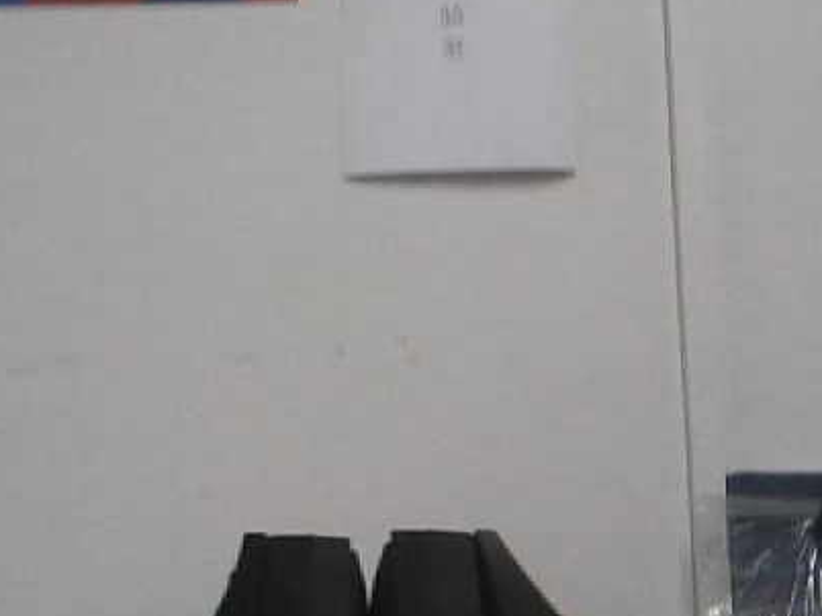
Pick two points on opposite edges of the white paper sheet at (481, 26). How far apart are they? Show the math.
Physical size ≈ 20.0 cm
Edges: (346, 26), (571, 26)
Size in pixels = 571 − 346 = 225 px
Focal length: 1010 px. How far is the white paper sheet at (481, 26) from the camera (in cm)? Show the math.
Depth = focal length × physical size ÷ size in pixels = 1010 × 20.0 ÷ 225 = 89.8 cm
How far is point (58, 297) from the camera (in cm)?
90.4
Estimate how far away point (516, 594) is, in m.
0.097
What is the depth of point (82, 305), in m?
0.902
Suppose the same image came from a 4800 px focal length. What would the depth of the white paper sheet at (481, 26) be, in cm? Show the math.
Depth = focal length × physical size ÷ size in pixels = 4800 × 20.0 ÷ 225 = 426.7 cm
